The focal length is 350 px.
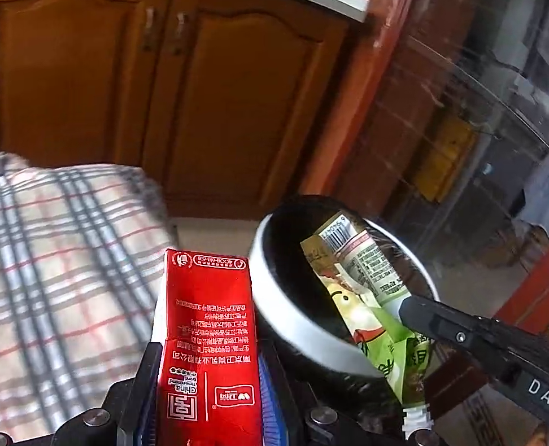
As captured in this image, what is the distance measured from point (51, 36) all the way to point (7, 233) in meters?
0.60

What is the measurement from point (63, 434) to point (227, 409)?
0.05m

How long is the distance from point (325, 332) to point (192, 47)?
2.382 ft

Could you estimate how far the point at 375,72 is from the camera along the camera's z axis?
2.693 feet

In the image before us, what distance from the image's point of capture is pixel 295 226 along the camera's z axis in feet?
1.23

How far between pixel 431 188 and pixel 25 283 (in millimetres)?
1345

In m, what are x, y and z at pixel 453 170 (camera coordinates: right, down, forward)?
(0.685, -0.211, 1.197)

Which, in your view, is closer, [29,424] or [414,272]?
[29,424]

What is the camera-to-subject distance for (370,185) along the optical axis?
0.88m

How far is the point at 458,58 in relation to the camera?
0.85m

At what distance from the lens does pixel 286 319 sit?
26.1cm

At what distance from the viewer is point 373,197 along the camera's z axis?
0.87m

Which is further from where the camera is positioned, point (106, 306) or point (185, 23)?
point (185, 23)

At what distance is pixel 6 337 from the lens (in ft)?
0.58

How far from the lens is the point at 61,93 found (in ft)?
2.20

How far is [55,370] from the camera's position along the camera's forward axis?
6.93 inches

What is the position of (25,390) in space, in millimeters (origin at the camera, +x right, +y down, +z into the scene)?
(-150, 102, 156)

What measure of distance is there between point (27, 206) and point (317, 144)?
89.7cm

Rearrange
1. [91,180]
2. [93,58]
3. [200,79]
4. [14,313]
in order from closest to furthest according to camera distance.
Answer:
[14,313] → [91,180] → [93,58] → [200,79]

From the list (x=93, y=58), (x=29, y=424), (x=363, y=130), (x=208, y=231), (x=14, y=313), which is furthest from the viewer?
(x=208, y=231)

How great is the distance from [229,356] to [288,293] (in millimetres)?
170

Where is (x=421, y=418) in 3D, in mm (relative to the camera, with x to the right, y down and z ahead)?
(83, 98, 153)

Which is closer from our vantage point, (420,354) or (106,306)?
(420,354)
